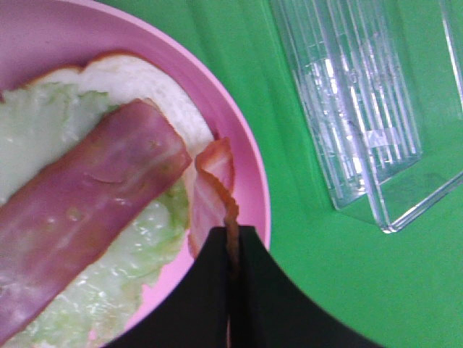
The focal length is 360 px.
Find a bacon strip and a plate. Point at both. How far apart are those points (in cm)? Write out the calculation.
Bacon strip: pixel (66, 215), depth ≈ 15.4 cm
Plate: pixel (47, 34), depth ≈ 17.0 cm
Difference across the image ≈ 8.4 cm
Depth difference = 17.0 − 15.4 = 1.6 cm
Total distance = √(difference across the image² + depth difference²) = √(8.4² + 1.6²) = 8.6 cm
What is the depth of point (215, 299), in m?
0.076
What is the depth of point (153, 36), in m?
0.177
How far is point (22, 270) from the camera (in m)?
0.147
